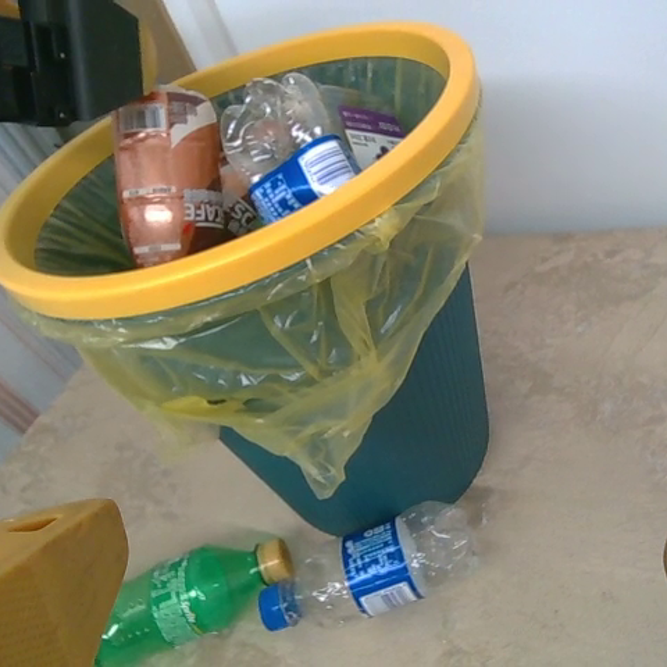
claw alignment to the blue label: 1.0 cm to the left, 22.7 cm down
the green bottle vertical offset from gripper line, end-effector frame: 27.0 cm down
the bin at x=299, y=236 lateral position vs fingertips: 3.7 cm to the left
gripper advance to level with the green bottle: 18.2 cm
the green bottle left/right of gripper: left
